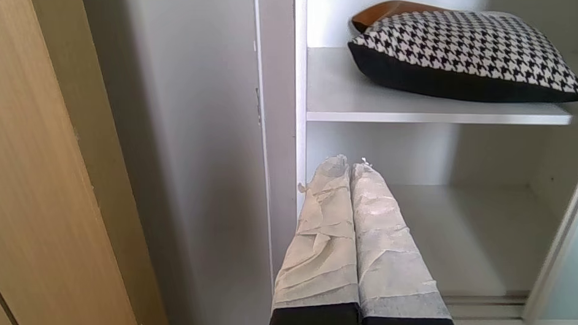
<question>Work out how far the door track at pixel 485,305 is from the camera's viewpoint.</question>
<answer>approximately 92.2 cm</answer>
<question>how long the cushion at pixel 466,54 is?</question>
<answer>approximately 38.3 cm</answer>
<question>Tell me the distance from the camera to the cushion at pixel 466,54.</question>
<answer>approximately 70.5 cm</answer>
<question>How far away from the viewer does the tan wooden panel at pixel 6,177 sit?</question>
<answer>approximately 30.4 cm</answer>
